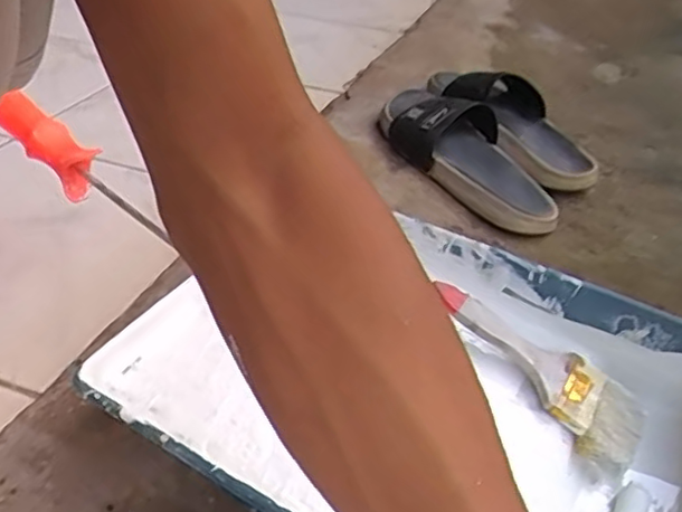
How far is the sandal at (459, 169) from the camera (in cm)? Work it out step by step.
Edges: (387, 101), (555, 228)
Real size parallel to the image plane ≈ 23.1 cm
Size in the image = √((555 − 387)² + (228 − 101)²) = 211 px
Focal length ≈ 670 px
Depth = focal length × real size ÷ size in the image = 670 × 23.1 ÷ 211 = 73.4 cm
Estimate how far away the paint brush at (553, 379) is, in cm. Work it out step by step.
Edges: (458, 288), (624, 468)
Real size parallel to the image plane ≈ 17.9 cm
Size in the image = √((624 − 458)² + (468 − 288)²) = 245 px
Depth = focal length × real size ÷ size in the image = 670 × 17.9 ÷ 245 = 49.0 cm
